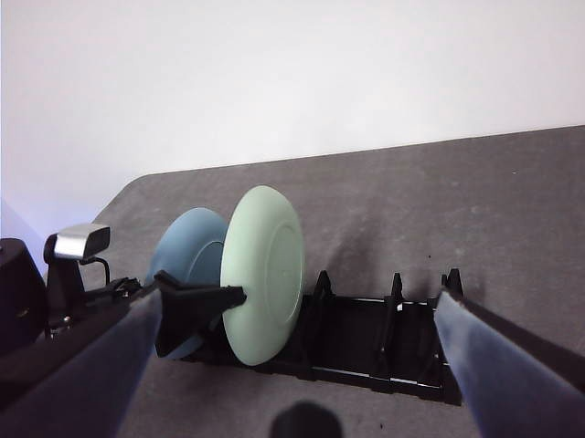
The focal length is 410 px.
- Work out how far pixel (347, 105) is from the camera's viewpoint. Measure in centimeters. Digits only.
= 80.2
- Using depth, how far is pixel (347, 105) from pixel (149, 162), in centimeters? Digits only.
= 57.1
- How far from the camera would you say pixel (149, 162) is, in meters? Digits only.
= 1.087
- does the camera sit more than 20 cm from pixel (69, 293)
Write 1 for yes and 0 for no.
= 1
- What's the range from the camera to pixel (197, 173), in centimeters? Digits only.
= 102.8
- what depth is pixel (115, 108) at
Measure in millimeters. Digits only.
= 988
